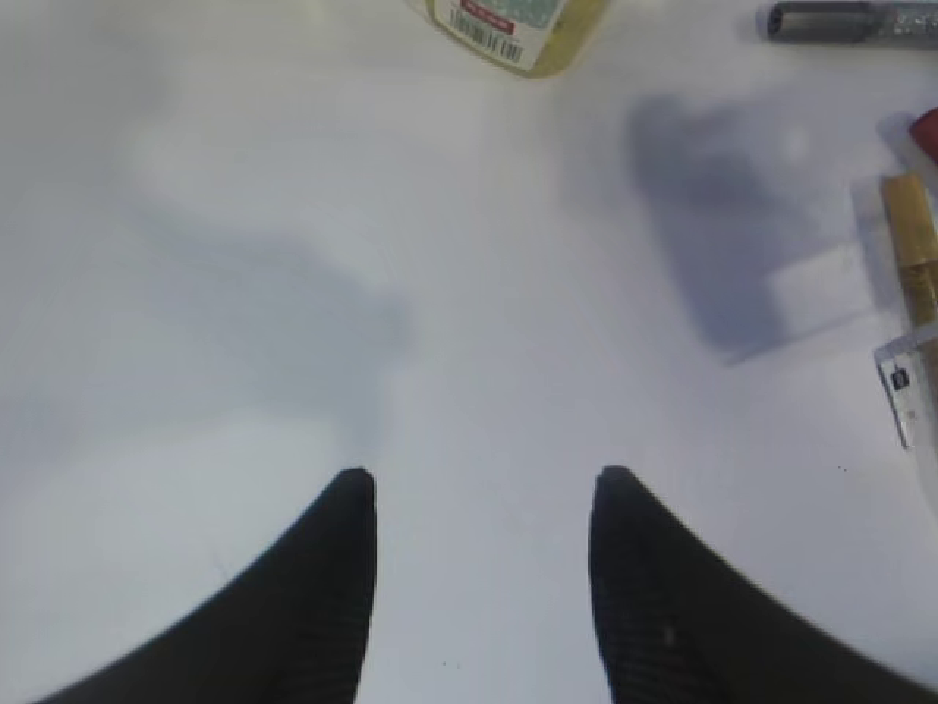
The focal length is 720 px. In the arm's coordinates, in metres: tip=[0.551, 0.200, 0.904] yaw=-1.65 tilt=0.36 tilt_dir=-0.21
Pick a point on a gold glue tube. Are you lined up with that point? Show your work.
Gold glue tube: at (912, 233)
Spot straight below the gripper: (456, 413)
Gap right in the picture ≈ 0.160 m
Gap up in the picture ≈ 0.066 m
Picture right, in the arm's axes = (cos(yaw), sin(yaw)) = (cos(-1.65), sin(-1.65)) = (-0.079, -0.997)
Picture up, in the arm's axes = (-sin(yaw), cos(yaw)) = (0.997, -0.079)
Move = gap right · picture right + gap up · picture up = 0.160 · (-0.079, -0.997) + 0.066 · (0.997, -0.079) = (0.053, -0.165) m
Goal = tip + move = (0.551, 0.200) + (0.053, -0.165) = (0.604, 0.035) m
Length of the move = √(0.053² + (-0.165)²) = 0.173 m
Lined up (within 0.02 m)? 0.173 ≥ 0.02, so no
